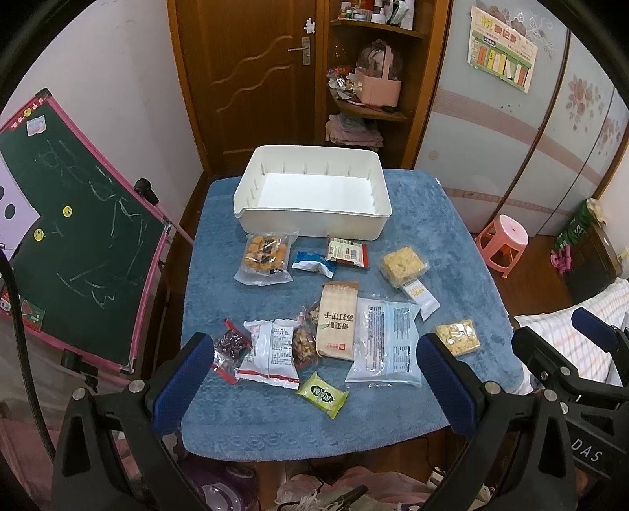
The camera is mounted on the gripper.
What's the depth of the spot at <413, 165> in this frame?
40.1 inches.
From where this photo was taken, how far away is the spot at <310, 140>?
60.7 inches.
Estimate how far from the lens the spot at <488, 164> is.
37.5 inches.
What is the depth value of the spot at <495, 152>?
34.7 inches.
